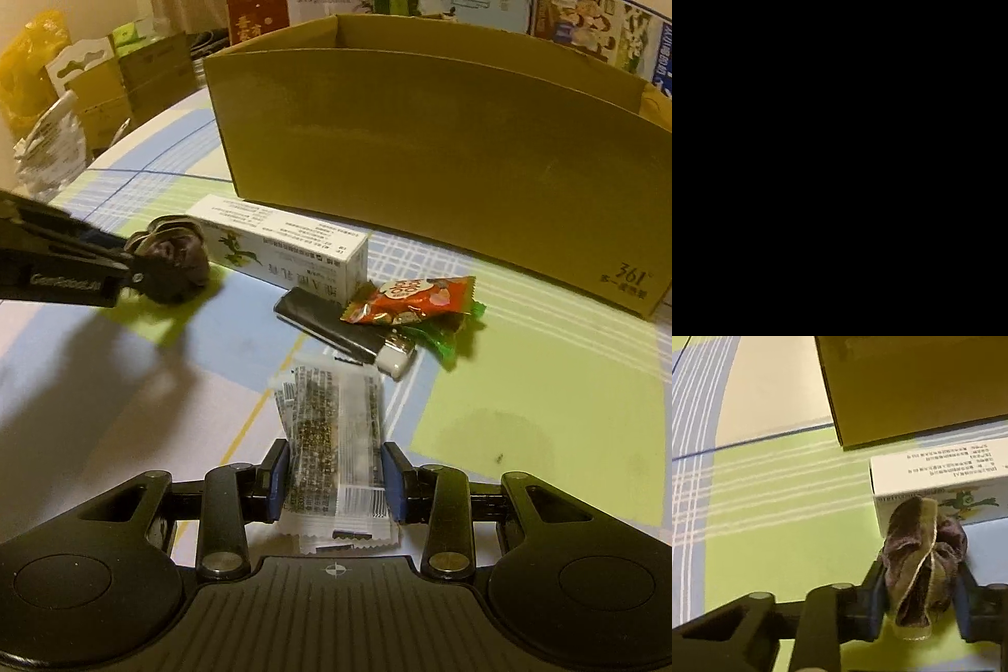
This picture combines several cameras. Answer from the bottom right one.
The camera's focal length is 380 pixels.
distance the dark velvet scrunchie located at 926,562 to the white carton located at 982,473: 7 centimetres
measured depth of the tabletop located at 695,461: 27 centimetres
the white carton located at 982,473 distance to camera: 18 centimetres
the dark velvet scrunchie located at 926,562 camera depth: 13 centimetres
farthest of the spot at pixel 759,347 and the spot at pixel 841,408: The spot at pixel 759,347
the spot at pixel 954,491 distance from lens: 18 centimetres
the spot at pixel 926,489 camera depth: 18 centimetres
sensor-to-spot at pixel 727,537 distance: 23 centimetres
